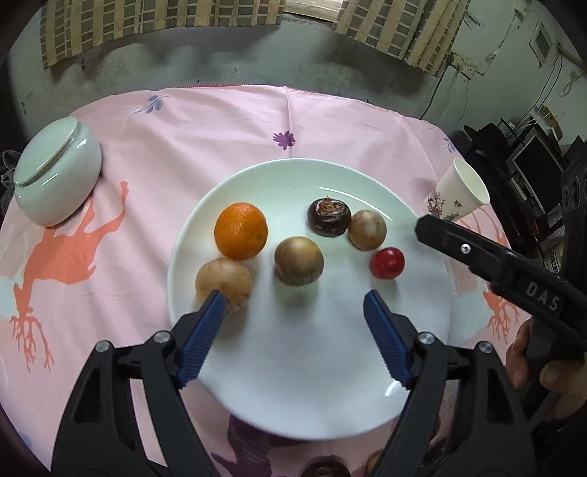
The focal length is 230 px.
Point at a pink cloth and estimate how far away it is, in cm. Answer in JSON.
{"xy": [121, 229], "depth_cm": 17.6}
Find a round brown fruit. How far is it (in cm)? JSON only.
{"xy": [225, 275], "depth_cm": 14.6}
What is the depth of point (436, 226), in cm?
11.9
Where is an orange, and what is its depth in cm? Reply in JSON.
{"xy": [241, 230], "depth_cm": 16.3}
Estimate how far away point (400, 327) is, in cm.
7.9
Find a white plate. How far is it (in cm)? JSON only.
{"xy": [296, 365], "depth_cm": 15.6}
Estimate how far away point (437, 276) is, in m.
0.200
